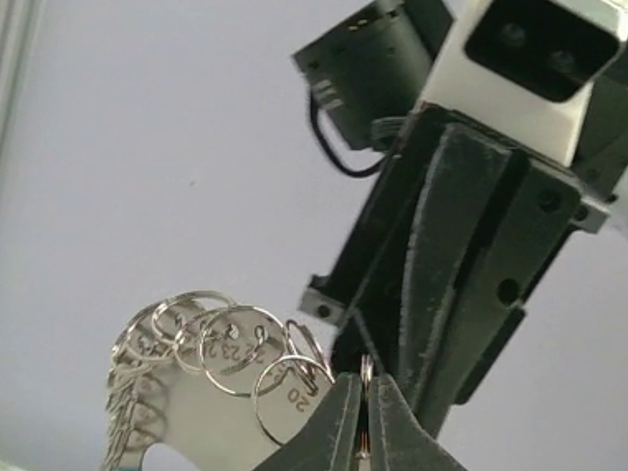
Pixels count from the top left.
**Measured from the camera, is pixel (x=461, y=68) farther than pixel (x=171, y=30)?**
No

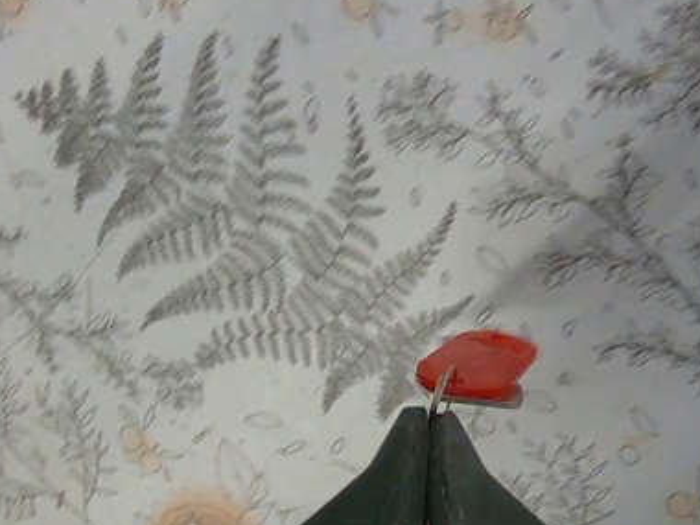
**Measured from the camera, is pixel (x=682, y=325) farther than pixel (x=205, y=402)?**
No

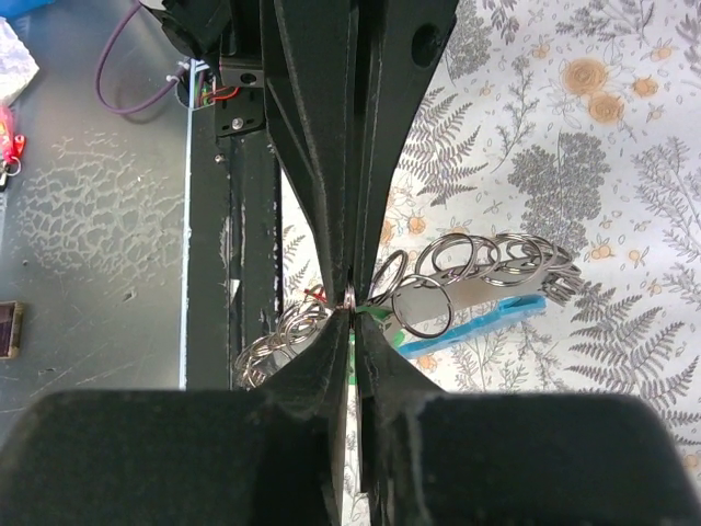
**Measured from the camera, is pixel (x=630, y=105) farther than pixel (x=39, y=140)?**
No

